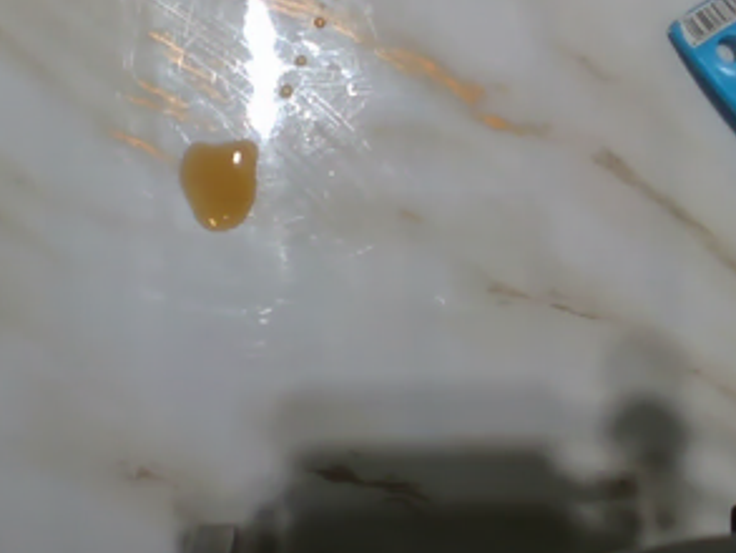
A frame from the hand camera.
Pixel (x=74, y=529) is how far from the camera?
approximately 42.2 centimeters

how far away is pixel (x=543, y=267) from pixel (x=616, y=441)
approximately 7.1 centimeters

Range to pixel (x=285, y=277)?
approximately 42.4 centimeters

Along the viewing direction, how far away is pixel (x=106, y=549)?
approximately 42.3 centimeters

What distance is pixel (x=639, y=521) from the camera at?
approximately 43.8 centimeters

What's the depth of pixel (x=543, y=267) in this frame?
approximately 43.1 centimeters

